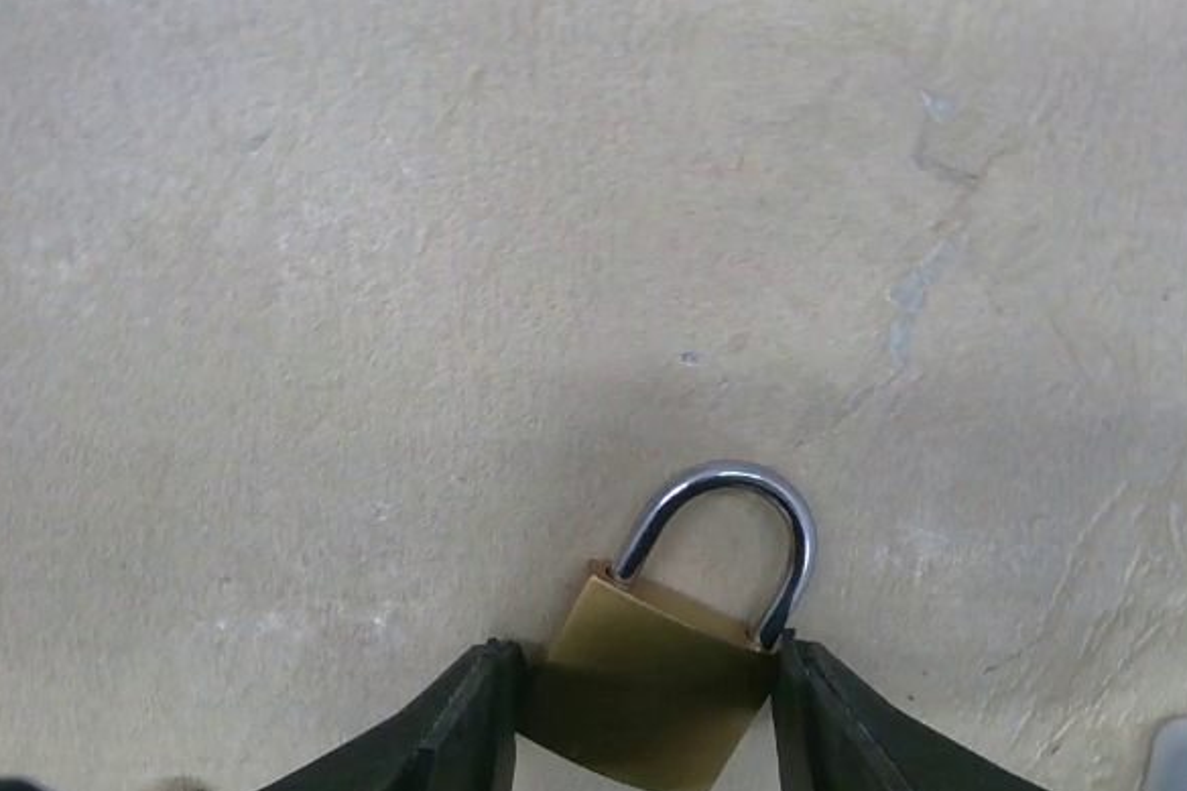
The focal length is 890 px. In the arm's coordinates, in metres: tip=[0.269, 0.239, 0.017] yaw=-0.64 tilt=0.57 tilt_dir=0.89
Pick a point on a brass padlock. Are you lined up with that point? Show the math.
Brass padlock: pixel (655, 674)
Going straight down, the gripper lands at: (651, 648)
Offset right in the image ≈ 0.001 m
Offset up in the image ≈ -0.003 m
Image right, in the arm's axes = (cos(yaw), sin(yaw)) = (cos(-0.64), sin(-0.64)) = (0.802, -0.597)
Image up, in the arm's axes = (-sin(yaw), cos(yaw)) = (0.597, 0.802)
Move = offset right × image right + offset up × image up = 0.001 × (0.802, -0.597) + (-0.003) × (0.597, 0.802) = (-0.001, -0.003) m
Goal = tip + move = (0.269, 0.239) + (-0.001, -0.003) = (0.268, 0.236) m
Length of the move = √((-0.001)² + (-0.003)²) = 0.003 m
Lined up (within 0.02 m)? 0.003 < 0.02, so yes
